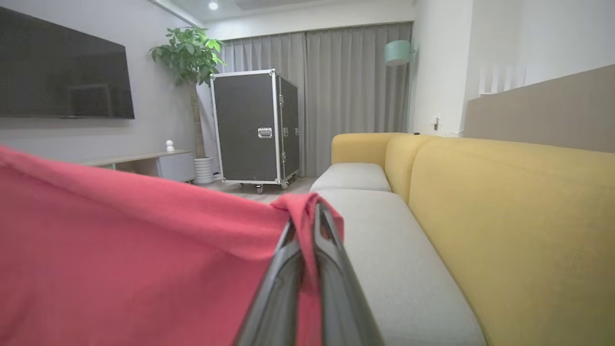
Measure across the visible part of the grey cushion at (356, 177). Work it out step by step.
Real size ≈ 51.8 cm
Endpoints: (319, 177), (385, 177)
Apparent size = 385 - 319 = 66 px
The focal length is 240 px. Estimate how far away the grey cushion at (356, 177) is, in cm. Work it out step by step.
Depth = focal length · real size / apparent size = 240 · 51.8 / 66 = 188.4 cm
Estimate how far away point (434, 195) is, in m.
0.931
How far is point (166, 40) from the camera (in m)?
2.812
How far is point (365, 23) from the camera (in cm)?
300.5
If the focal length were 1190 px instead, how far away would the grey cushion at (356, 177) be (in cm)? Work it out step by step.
Depth = focal length · real size / apparent size = 1190 · 51.8 / 66 = 934.0 cm
